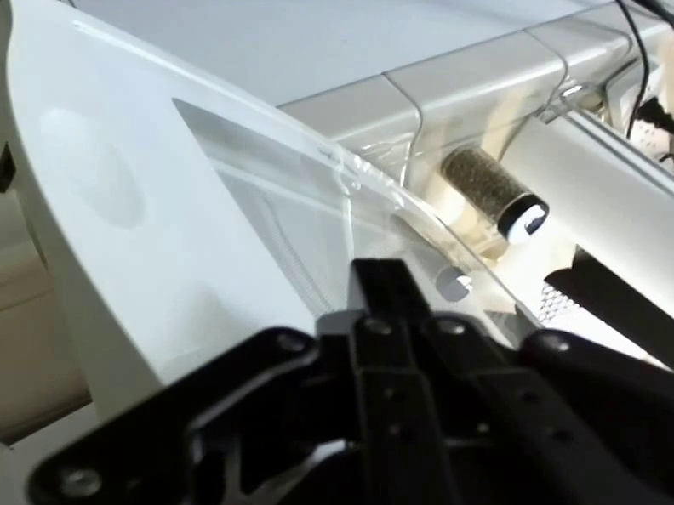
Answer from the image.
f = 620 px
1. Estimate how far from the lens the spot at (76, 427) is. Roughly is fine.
Its depth is about 504 mm.
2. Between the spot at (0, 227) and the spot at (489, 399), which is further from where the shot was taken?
My answer is the spot at (0, 227).
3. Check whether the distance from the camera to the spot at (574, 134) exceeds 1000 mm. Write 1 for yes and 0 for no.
0
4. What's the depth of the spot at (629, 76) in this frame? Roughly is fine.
620 mm from the camera.
